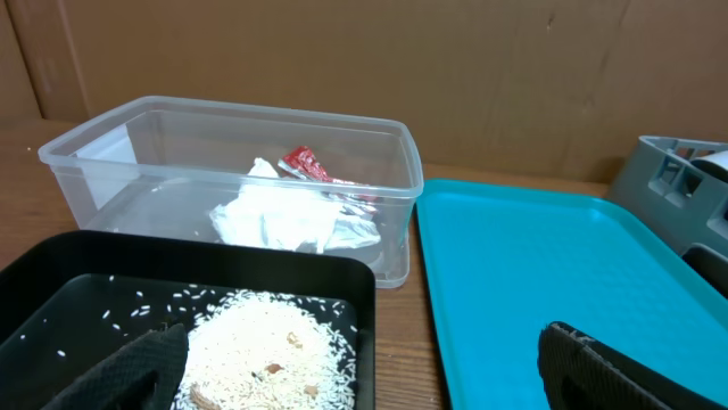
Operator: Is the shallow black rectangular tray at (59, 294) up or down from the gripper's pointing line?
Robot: down
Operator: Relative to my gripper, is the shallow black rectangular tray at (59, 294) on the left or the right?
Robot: left
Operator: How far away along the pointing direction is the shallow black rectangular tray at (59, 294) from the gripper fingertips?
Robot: about 16.6 centimetres
